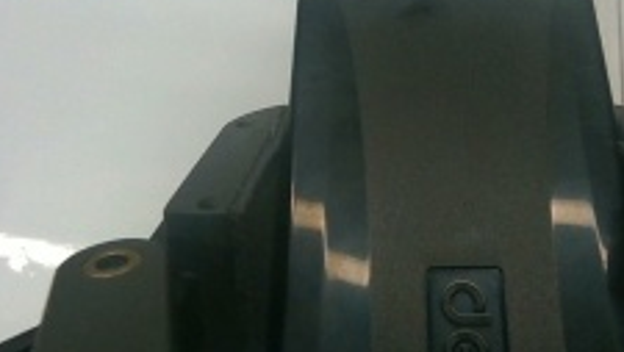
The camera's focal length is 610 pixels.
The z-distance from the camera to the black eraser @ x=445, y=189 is 8 cm.
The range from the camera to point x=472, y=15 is 9 cm.
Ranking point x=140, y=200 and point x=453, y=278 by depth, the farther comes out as point x=140, y=200.
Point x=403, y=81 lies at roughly 9 cm from the camera.
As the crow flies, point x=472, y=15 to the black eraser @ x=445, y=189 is 3 cm.
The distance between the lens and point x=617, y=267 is 8 cm.
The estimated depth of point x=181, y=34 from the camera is 21 cm.
